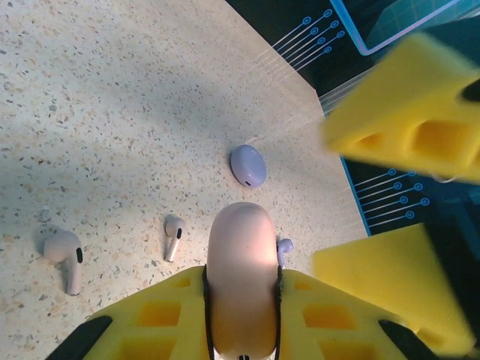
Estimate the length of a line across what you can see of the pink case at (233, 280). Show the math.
Physical size: about 1.8 cm
Edge pixels: (206, 279), (275, 283)
Size in pixels = sqrt((275 - 206)^2 + (283 - 279)^2) = 69 px
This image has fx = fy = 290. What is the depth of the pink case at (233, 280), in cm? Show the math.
Depth = focal length * physical size / size in pixels = 290 * 1.8 / 69 = 7.6 cm
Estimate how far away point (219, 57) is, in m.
0.402
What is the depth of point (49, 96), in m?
0.183
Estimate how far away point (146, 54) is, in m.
0.277
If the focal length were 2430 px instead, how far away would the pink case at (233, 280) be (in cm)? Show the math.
Depth = focal length * physical size / size in pixels = 2430 * 1.8 / 69 = 63.4 cm
